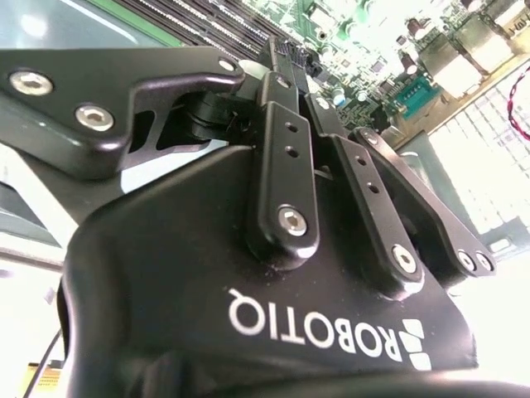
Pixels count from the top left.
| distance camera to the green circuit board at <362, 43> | 20.0 cm |
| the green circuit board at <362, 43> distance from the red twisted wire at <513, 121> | 9.3 cm |
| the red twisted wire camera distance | 16.6 cm |
